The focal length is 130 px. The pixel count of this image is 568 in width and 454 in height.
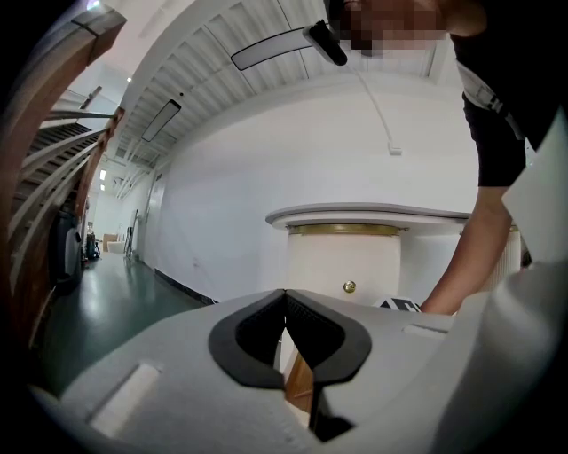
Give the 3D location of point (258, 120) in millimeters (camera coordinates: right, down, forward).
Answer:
(-303, -1216, 1315)

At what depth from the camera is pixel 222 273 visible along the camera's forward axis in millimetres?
1101

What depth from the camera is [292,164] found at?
1.035 m

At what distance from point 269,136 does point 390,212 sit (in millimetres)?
1336

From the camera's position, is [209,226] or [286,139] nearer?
[286,139]

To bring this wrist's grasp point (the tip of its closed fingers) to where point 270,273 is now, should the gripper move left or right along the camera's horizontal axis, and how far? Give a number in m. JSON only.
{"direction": "left", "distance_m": 0.114}

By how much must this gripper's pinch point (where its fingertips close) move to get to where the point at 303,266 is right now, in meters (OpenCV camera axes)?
(0.040, 0.057, 0.228)

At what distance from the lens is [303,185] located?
3.186 ft

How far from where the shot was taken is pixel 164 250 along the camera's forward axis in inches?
63.43

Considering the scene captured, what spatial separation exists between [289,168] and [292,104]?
886mm

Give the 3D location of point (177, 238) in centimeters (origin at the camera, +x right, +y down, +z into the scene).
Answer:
(-141.0, 18.4, 149.1)

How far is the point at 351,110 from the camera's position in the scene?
0.927 meters

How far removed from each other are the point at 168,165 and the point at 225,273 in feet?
9.184

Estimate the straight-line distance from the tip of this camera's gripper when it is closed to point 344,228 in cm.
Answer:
21.9

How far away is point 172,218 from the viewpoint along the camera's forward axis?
1635 mm

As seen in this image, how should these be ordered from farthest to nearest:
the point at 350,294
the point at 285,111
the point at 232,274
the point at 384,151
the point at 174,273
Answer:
the point at 174,273, the point at 285,111, the point at 232,274, the point at 384,151, the point at 350,294

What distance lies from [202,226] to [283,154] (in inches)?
43.32

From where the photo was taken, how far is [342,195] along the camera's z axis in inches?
33.61

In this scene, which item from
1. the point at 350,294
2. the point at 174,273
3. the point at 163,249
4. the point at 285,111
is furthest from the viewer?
the point at 163,249

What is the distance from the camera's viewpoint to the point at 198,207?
140.5 centimetres

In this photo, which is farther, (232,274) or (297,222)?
(232,274)

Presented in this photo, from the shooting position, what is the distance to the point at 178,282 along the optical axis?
1359 mm

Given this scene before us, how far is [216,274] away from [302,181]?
110.9 cm

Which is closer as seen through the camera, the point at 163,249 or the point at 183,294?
the point at 183,294

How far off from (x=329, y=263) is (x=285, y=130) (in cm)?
130.4

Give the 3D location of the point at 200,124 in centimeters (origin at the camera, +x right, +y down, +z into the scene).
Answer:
(-161.3, -190.6, 194.7)

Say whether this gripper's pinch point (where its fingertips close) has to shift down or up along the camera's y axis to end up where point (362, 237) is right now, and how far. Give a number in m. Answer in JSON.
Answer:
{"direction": "up", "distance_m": 0.024}
